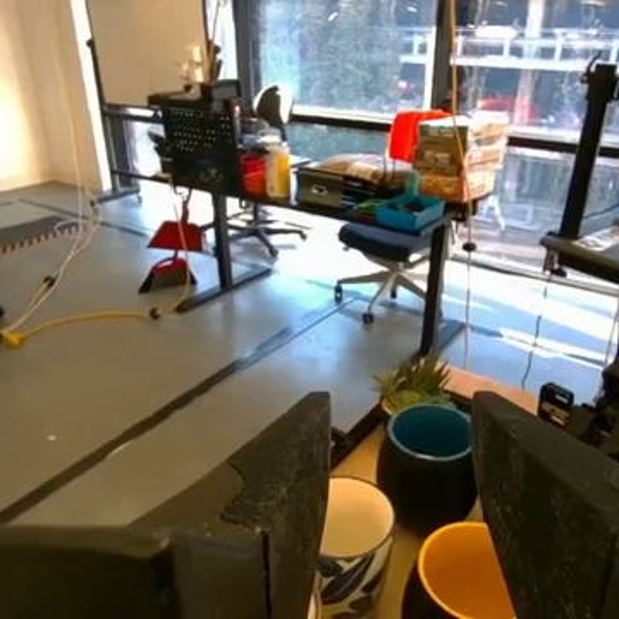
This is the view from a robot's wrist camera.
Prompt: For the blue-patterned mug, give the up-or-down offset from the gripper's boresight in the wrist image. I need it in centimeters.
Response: down 25 cm

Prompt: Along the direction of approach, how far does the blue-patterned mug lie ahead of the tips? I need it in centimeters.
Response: about 24 cm

